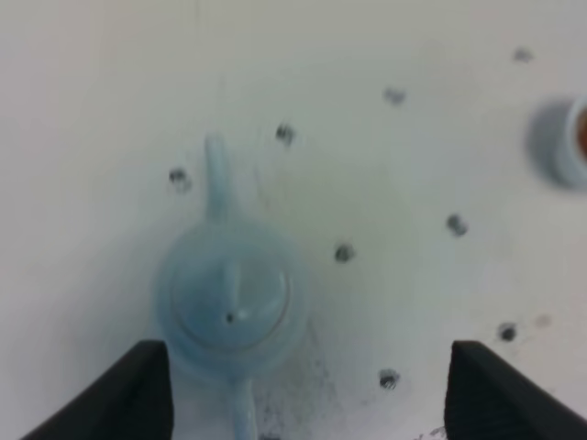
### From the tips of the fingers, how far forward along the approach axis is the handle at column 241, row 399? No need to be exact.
Roughly 0.13 meters.

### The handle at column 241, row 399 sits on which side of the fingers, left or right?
That's left.

